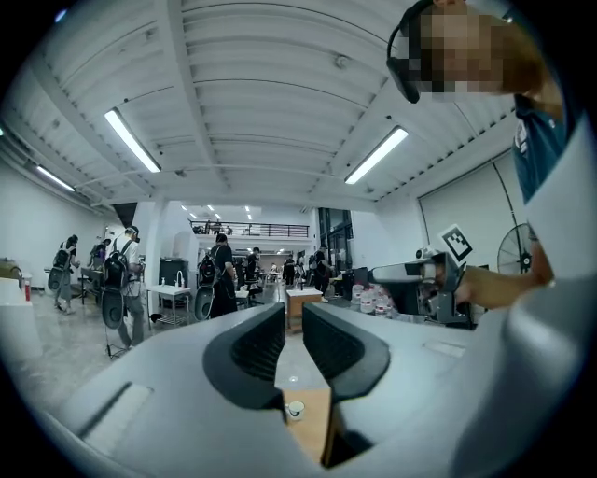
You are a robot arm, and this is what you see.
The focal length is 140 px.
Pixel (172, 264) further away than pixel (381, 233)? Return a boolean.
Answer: false
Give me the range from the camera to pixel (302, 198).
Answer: 255 centimeters
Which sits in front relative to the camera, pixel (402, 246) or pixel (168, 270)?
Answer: pixel (168, 270)
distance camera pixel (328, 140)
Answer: 139 centimeters
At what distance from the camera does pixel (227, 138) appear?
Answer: 128 centimeters
